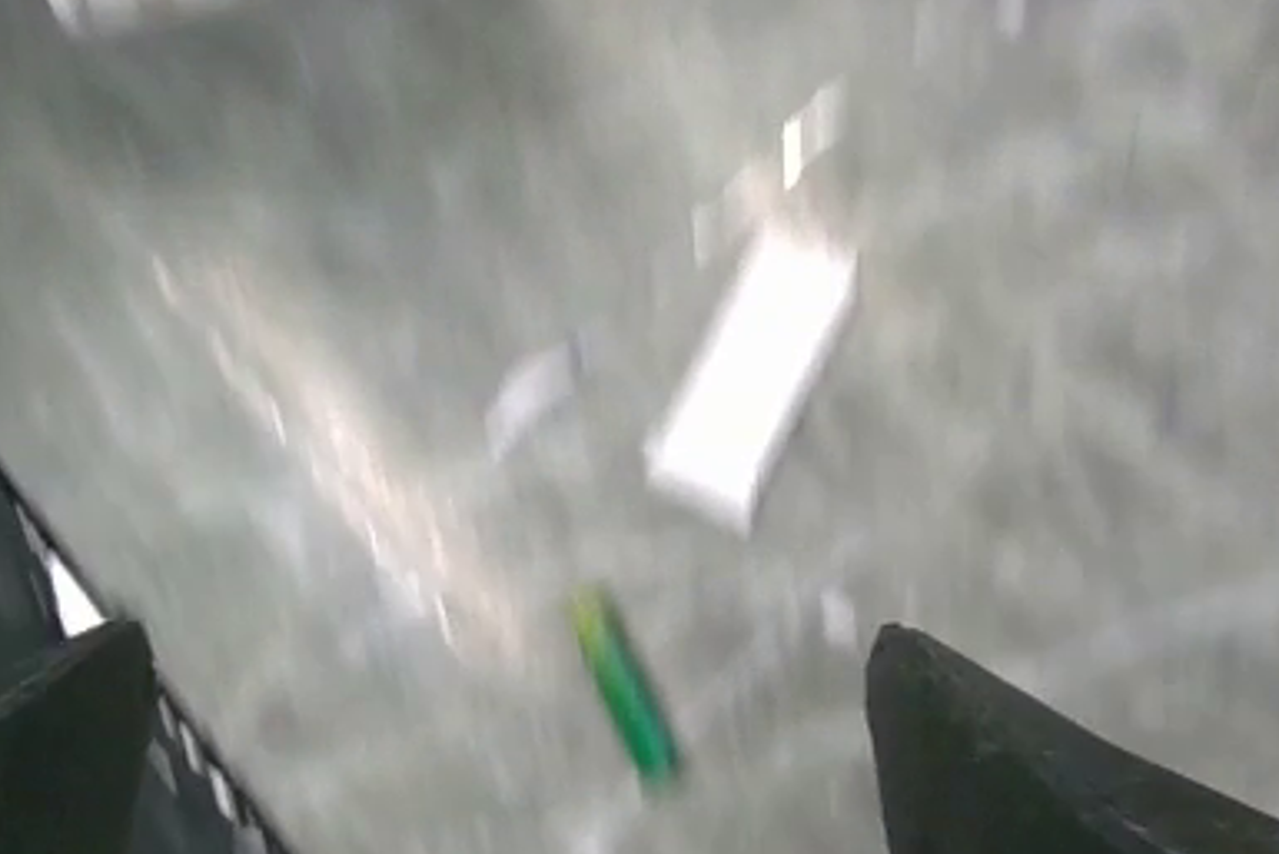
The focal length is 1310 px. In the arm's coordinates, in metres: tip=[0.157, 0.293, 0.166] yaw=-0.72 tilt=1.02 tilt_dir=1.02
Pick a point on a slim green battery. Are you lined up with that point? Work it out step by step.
Slim green battery: pixel (609, 656)
Where the gripper would land if lowered straight down: (709, 652)
Gap right in the image ≈ -0.022 m
Gap up in the image ≈ -0.001 m
Image right, in the arm's axes = (cos(yaw), sin(yaw)) = (cos(-0.72), sin(-0.72)) = (0.752, -0.659)
Image up, in the arm's axes = (-sin(yaw), cos(yaw)) = (0.659, 0.752)
Move = gap right · image right + gap up · image up = -0.022 · (0.752, -0.659) + (-0.001) · (0.659, 0.752) = (-0.017, 0.014) m
Target = tip + move = (0.157, 0.293) + (-0.017, 0.014) = (0.140, 0.307) m
Length of the move = √((-0.017)² + 0.014²) = 0.022 m
Lined up (within 0.02 m)? 0.022 ≥ 0.02, so no
